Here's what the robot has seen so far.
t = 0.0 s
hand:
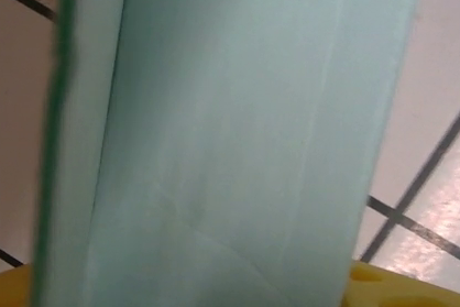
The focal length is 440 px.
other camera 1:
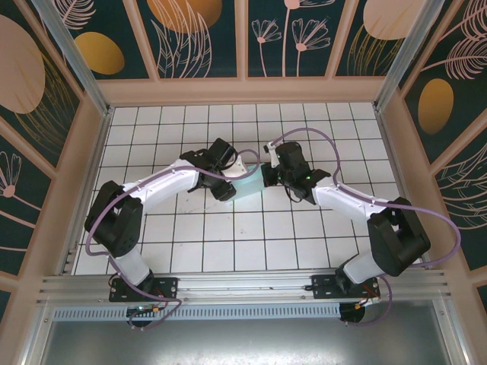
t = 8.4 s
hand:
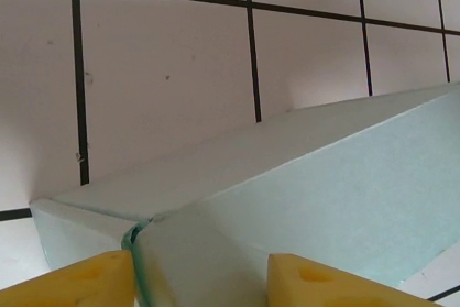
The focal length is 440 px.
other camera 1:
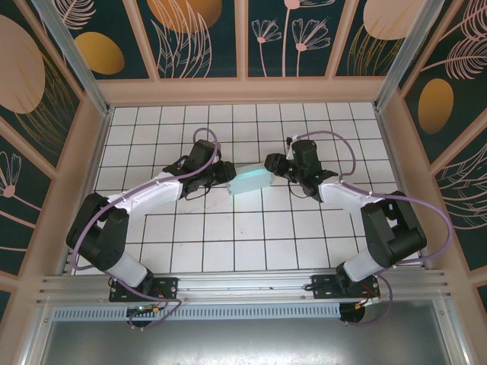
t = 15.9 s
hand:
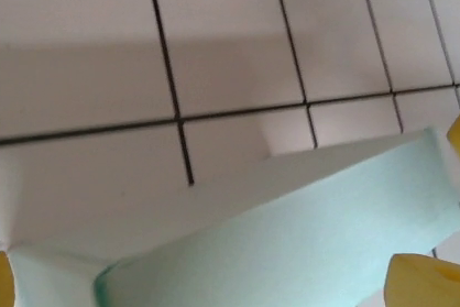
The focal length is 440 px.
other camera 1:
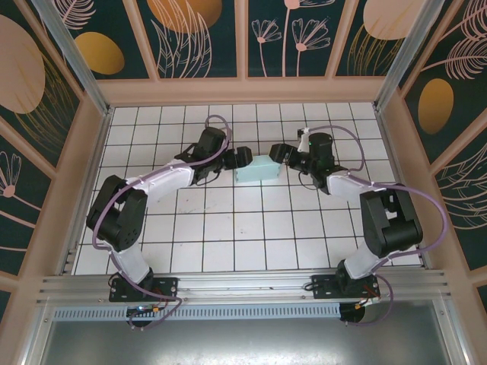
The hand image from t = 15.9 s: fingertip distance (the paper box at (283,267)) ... 3.9 centimeters
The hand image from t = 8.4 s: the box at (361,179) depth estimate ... 12.4 centimeters
